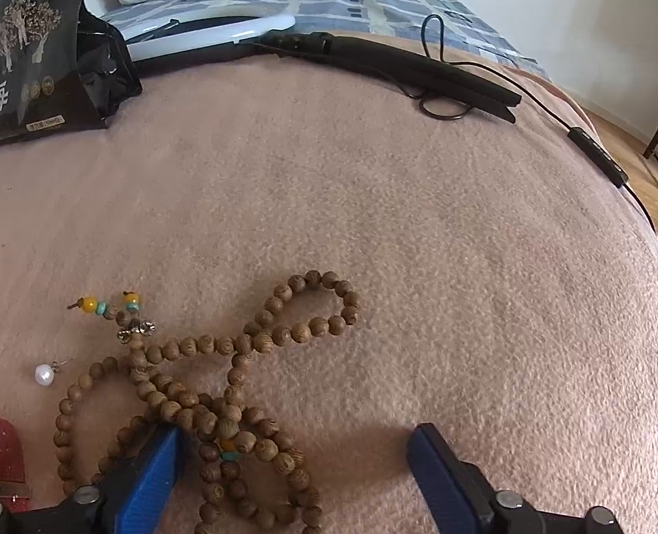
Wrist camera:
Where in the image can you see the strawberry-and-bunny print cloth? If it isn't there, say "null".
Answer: null
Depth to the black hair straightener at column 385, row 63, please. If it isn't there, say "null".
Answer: approximately 26.4 centimeters
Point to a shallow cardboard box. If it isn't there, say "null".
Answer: null
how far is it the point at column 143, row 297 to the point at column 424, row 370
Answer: approximately 11.5 centimeters
